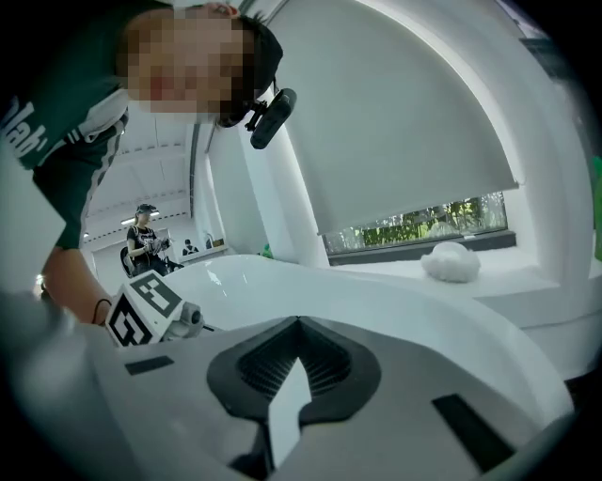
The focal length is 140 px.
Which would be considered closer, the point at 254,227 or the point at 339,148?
the point at 339,148

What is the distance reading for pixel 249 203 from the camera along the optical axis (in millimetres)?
1070

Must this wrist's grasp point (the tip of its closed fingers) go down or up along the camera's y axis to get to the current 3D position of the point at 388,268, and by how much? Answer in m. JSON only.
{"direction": "down", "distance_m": 0.043}

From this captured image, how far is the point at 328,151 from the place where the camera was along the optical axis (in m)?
0.521

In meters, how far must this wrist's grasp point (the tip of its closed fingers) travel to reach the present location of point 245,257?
0.747

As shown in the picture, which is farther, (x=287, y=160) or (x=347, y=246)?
(x=347, y=246)

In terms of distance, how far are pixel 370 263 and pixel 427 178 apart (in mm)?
429

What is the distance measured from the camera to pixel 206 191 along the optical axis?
1.671 metres

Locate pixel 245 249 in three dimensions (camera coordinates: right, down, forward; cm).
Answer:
(-57.4, 5.9, 136.7)

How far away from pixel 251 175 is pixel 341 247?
0.608 meters

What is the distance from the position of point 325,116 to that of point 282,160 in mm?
268

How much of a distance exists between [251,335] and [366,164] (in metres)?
0.548

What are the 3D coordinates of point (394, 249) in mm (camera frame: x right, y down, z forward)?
(403, 26, 568)

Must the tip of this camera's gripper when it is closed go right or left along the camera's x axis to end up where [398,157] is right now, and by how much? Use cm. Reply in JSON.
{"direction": "right", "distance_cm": 29.9}

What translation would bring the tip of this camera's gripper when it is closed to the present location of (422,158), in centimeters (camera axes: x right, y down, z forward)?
(34.9, -29.8, 19.5)

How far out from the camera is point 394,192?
39.7cm

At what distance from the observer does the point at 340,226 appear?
577 millimetres

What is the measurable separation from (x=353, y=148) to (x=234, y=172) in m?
1.109

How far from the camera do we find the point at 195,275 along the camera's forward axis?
0.675 m

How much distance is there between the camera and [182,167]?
6.799 ft

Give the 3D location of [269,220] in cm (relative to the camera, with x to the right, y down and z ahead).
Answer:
(-15.4, -10.5, 63.1)

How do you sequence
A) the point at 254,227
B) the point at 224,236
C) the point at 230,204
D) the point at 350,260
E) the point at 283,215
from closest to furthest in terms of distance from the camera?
1. the point at 283,215
2. the point at 350,260
3. the point at 254,227
4. the point at 230,204
5. the point at 224,236

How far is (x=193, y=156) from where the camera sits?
5.984ft

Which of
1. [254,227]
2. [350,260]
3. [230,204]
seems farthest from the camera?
[230,204]

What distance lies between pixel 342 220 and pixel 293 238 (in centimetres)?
21.3

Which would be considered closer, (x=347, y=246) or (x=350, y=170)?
(x=350, y=170)

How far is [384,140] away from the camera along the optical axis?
36.4 centimetres
